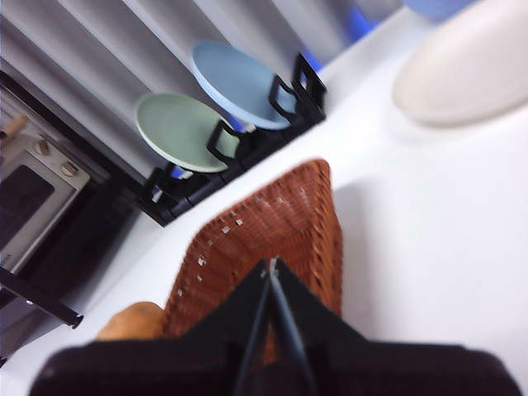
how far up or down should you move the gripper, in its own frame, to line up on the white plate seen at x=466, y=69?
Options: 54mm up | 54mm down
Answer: 54mm up
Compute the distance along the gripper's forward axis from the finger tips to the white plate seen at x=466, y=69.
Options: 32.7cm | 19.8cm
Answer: 32.7cm
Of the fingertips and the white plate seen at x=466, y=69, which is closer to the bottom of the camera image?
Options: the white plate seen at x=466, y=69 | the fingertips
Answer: the fingertips
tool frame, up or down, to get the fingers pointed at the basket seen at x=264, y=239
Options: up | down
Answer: down
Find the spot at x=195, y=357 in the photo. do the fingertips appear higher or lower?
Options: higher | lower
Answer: higher
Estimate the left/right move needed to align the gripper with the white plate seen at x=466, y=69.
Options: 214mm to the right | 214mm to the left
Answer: 214mm to the right
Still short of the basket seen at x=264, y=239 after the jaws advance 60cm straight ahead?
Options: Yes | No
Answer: No
